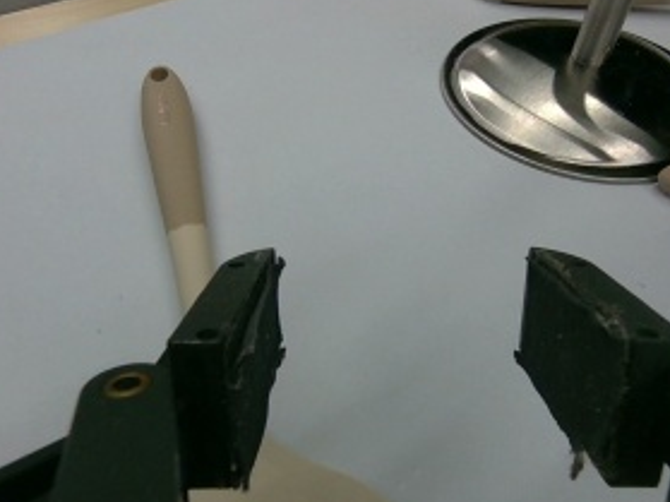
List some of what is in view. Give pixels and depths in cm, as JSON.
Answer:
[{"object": "slotted spatula", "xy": [181, 188], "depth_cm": 21.2}]

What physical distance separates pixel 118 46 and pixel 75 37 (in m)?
0.03

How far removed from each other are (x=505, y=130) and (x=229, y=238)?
13.7cm

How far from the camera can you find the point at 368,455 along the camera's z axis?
5.98 inches

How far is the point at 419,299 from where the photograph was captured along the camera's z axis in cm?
18.7

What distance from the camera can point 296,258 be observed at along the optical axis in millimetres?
199

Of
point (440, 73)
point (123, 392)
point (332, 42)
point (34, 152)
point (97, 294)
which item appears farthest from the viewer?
point (332, 42)

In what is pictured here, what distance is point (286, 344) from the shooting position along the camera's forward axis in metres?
0.17

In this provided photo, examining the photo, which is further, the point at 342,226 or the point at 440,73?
the point at 440,73

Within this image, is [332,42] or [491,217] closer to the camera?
[491,217]

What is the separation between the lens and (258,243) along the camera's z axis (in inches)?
8.01

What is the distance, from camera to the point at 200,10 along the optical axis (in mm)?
319

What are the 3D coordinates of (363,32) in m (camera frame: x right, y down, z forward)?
(0.017, -0.129, 0.305)

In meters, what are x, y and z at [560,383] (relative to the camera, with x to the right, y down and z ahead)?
(0.037, 0.022, 0.084)

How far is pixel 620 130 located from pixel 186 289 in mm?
209

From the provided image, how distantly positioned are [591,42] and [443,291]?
15.2 cm

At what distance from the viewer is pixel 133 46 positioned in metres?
0.29

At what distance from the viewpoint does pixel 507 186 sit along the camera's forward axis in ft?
0.73
